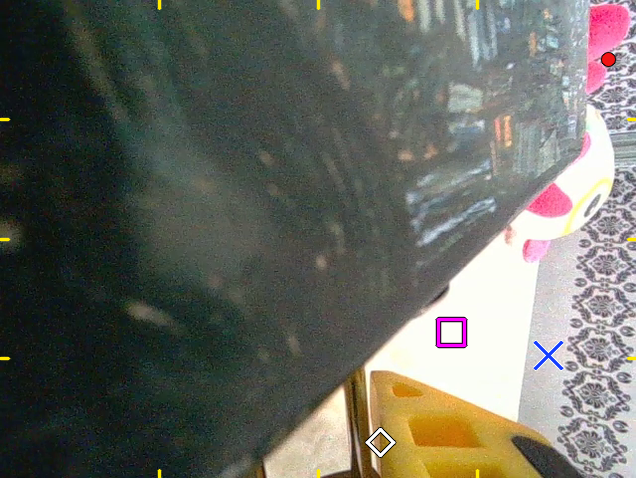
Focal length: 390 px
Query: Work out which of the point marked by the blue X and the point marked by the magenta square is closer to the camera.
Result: point marked by the magenta square
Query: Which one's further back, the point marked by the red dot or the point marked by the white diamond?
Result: point marked by the red dot
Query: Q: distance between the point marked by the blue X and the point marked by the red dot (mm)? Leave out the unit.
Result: 389
